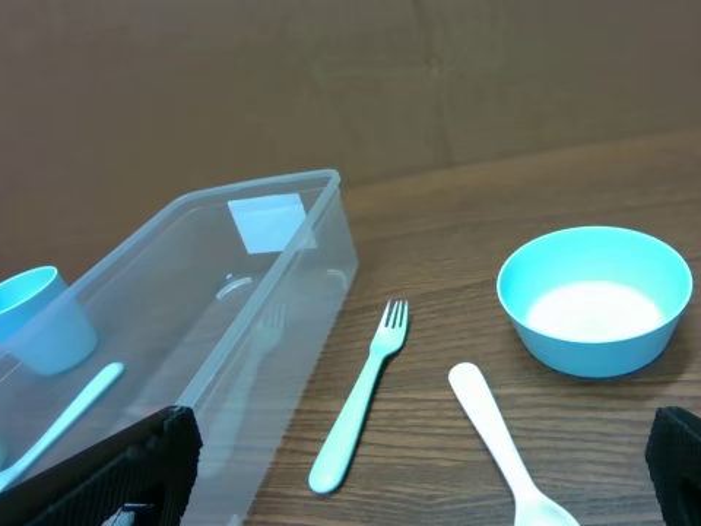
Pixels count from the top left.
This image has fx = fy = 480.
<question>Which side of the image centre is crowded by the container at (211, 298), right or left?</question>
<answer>Left.</answer>
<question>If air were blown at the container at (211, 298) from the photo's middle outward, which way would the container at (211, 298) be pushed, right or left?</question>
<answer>Left.</answer>
